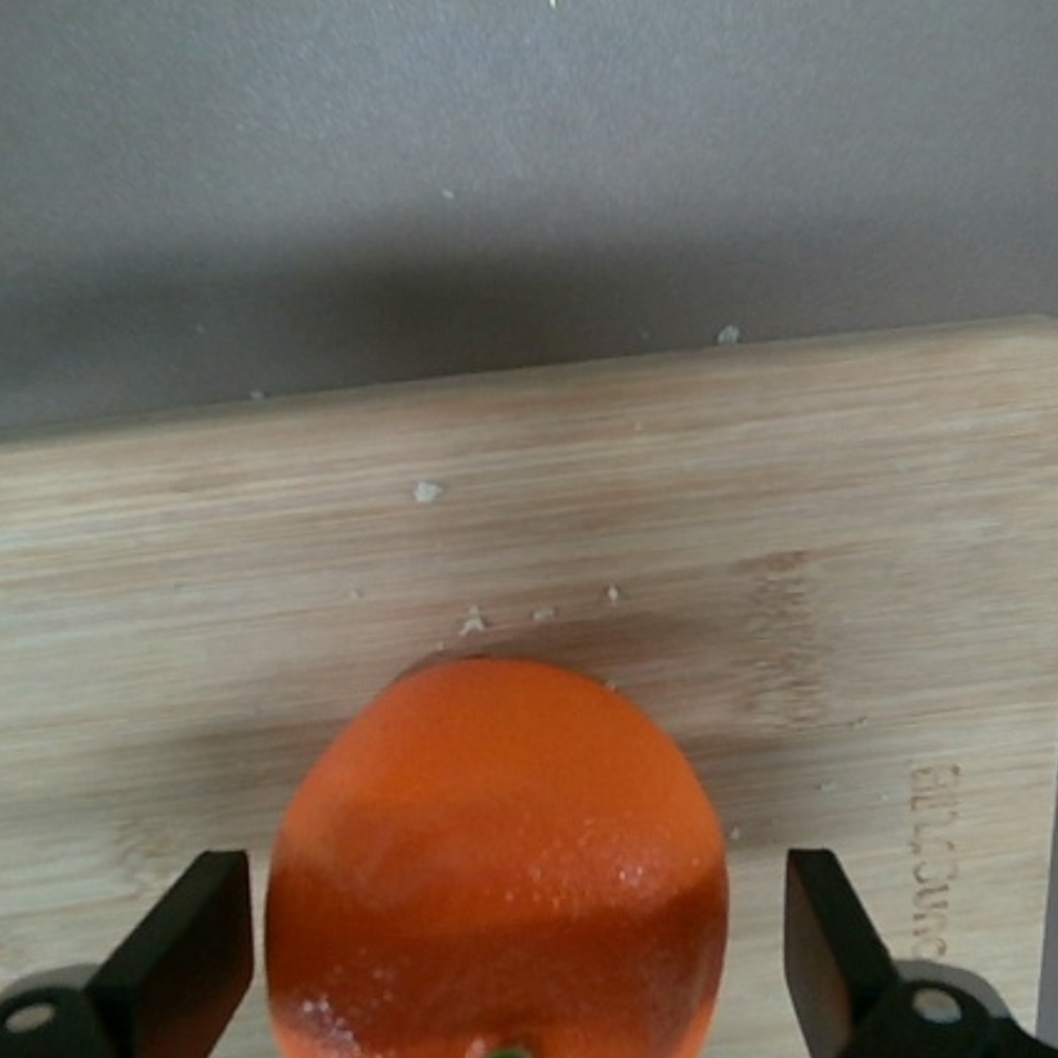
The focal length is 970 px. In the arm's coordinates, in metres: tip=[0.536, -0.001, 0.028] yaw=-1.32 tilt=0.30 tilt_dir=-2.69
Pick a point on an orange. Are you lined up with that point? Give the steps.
Orange: pixel (499, 875)
Spot straight below the gripper: (520, 875)
Offset right in the picture ≈ -0.002 m
Offset up in the picture ≈ 0.025 m
Picture right, in the arm's axes = (cos(yaw), sin(yaw)) = (cos(-1.32), sin(-1.32)) = (0.248, -0.969)
Picture up, in the arm's axes = (-sin(yaw), cos(yaw)) = (0.969, 0.248)
Move = offset right × picture right + offset up × picture up = -0.002 × (0.248, -0.969) + 0.025 × (0.969, 0.248) = (0.024, 0.008) m
New position = tip + move = (0.536, -0.001) + (0.024, 0.008) = (0.560, 0.007) m
Length of the move = √(0.024² + 0.008²) = 0.025 m
Lined up (within 0.02 m)? 0.025 ≥ 0.02, so no
